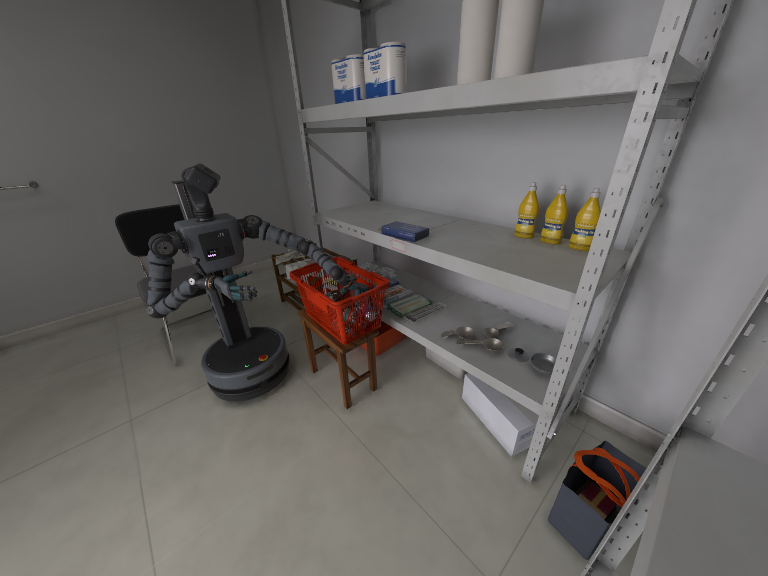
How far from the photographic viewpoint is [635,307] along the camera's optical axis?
119.7 cm

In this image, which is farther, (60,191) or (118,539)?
(60,191)

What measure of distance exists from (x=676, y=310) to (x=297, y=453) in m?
1.642

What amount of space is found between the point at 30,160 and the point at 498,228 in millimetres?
2943

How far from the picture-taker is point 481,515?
1113mm

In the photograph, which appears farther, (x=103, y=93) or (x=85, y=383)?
(x=103, y=93)

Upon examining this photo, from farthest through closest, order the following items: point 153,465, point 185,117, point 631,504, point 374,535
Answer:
point 185,117
point 153,465
point 374,535
point 631,504

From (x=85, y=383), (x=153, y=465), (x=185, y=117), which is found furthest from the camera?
(x=185, y=117)

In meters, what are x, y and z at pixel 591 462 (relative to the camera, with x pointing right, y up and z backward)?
(0.801, -0.673, -1.149)

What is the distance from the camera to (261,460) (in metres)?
1.331

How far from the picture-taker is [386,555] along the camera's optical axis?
101.7cm

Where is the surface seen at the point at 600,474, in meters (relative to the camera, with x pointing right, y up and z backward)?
(0.849, -0.731, -1.168)

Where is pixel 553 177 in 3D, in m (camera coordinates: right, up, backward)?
(0.717, 0.467, -1.259)

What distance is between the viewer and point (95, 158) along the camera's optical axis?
212.8 cm

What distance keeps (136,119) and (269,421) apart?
7.863 ft

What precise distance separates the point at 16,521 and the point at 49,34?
262.8 centimetres

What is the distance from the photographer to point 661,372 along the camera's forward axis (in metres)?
1.205

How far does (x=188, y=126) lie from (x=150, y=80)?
339 millimetres

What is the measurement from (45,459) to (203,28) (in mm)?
2934

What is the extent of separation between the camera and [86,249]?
225.0 cm

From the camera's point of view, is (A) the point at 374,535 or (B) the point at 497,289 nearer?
(A) the point at 374,535

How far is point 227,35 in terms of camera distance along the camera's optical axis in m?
2.394

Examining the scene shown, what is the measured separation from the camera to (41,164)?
197.3cm
